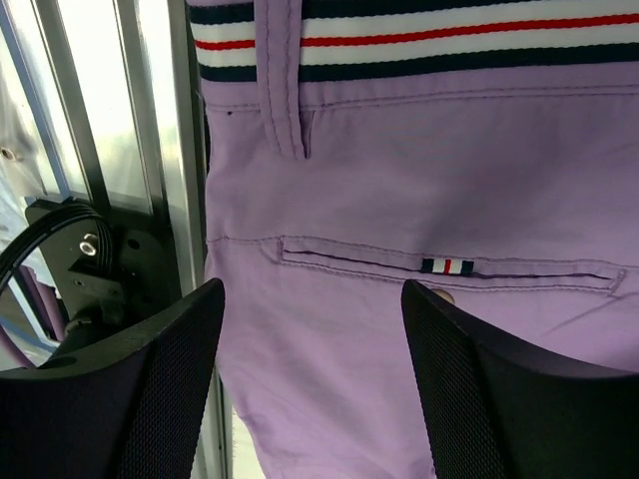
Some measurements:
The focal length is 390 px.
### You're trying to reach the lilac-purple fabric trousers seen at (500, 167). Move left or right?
right

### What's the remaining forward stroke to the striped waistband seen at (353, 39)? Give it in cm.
about 4.1 centimetres

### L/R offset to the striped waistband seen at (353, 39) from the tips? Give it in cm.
right: 1.4 centimetres

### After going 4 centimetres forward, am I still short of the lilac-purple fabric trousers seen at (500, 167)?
no

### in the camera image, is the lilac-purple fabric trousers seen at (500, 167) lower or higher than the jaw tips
higher

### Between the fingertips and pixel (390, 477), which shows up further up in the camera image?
the fingertips

